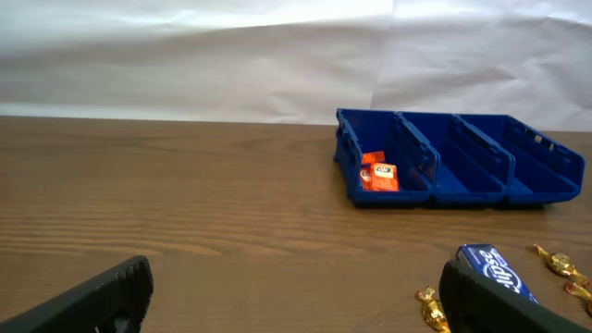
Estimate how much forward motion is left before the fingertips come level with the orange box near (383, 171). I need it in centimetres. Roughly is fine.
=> Approximately 30 centimetres
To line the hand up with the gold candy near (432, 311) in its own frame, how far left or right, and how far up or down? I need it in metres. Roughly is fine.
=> Right by 0.12 metres / down by 0.16 metres
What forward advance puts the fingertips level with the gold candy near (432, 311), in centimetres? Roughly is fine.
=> Approximately 12 centimetres
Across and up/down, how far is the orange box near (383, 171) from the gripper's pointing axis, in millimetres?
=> Right by 110 millimetres / down by 116 millimetres
